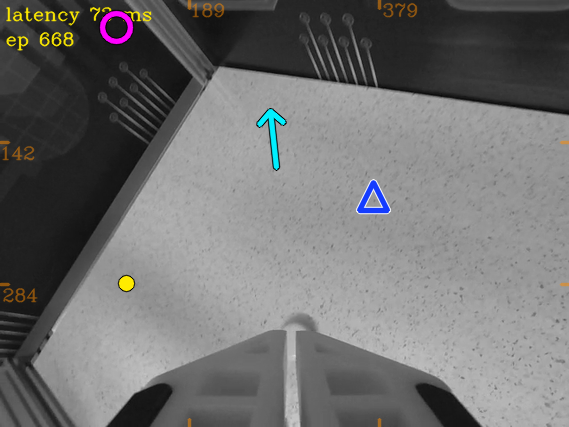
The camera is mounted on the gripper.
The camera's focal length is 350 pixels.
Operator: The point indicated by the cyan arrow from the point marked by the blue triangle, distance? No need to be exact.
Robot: 27 cm
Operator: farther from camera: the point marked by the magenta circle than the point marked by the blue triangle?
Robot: yep
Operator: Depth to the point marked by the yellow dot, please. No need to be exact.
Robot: 63 cm
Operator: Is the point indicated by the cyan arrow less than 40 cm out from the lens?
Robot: nope
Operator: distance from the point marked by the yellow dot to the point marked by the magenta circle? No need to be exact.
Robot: 48 cm
